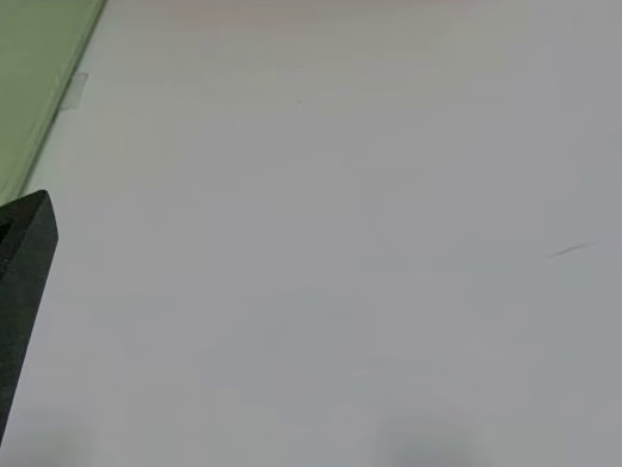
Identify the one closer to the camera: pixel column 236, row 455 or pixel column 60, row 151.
pixel column 236, row 455
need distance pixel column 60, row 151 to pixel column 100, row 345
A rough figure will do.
11 cm
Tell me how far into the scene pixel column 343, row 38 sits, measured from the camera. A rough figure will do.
38 cm
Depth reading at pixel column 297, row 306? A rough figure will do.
25 cm
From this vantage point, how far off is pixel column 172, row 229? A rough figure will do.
27 cm
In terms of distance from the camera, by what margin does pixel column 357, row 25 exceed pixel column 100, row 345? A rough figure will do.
16 cm
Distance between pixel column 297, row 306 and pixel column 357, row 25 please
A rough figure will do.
19 cm
